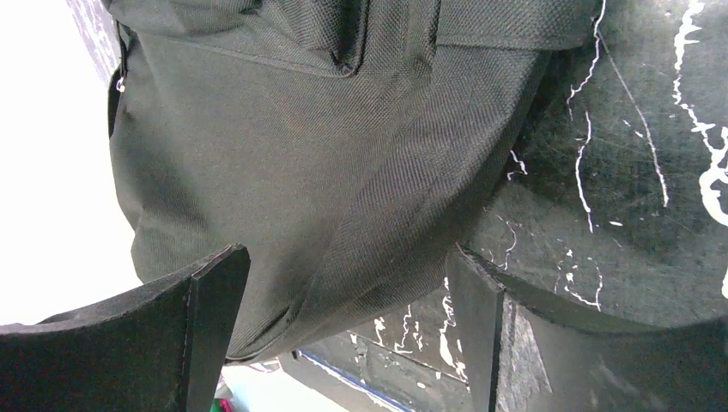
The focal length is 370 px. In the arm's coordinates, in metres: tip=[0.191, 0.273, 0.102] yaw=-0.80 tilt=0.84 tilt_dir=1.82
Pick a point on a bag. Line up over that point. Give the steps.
Bag: pixel (317, 118)
Going straight down, the gripper lands at: (345, 253)
Offset right in the image ≈ -0.045 m
Offset up in the image ≈ 0.041 m
Image right, in the arm's axes = (cos(yaw), sin(yaw)) = (cos(-0.80), sin(-0.80)) = (0.697, -0.717)
Image up, in the arm's axes = (-sin(yaw), cos(yaw)) = (0.717, 0.697)
Move = offset right * image right + offset up * image up = -0.045 * (0.697, -0.717) + 0.041 * (0.717, 0.697) = (-0.002, 0.061) m
Goal = tip + move = (0.191, 0.273) + (-0.002, 0.061) = (0.189, 0.334) m
Distance to move = sqrt((-0.002)^2 + 0.061^2) = 0.061 m
Lined up to begin with (within 0.02 m)? 0.061 >= 0.02, so no
